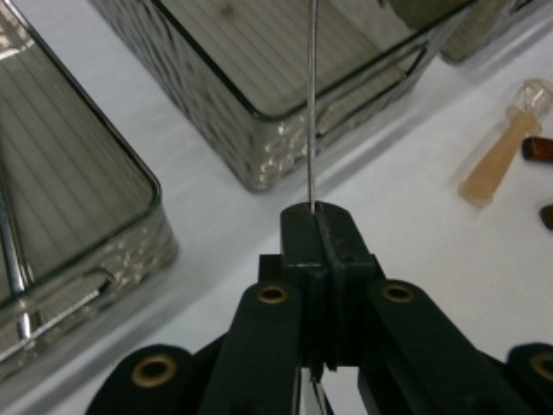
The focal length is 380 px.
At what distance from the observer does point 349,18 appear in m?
0.28

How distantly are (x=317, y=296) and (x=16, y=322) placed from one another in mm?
111

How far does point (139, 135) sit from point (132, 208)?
0.05 metres

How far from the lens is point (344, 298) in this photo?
0.08 m

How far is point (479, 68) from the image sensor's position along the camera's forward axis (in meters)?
0.28

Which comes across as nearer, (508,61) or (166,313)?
(166,313)

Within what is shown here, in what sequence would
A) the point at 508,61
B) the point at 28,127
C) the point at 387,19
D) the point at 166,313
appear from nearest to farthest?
the point at 166,313
the point at 28,127
the point at 387,19
the point at 508,61

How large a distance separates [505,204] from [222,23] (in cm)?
23.1

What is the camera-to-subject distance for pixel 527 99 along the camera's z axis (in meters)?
0.26

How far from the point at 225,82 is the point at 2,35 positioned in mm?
184

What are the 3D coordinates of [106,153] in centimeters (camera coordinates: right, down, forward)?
(-9.9, -3.2, 21.9)

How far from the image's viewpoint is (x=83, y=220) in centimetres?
20.4

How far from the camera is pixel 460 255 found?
223 mm

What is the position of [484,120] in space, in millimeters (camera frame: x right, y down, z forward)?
(149, -62, 265)

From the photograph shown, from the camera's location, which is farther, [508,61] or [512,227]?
[508,61]

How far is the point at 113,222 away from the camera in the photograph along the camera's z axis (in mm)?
205

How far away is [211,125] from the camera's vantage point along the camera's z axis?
20.8 centimetres
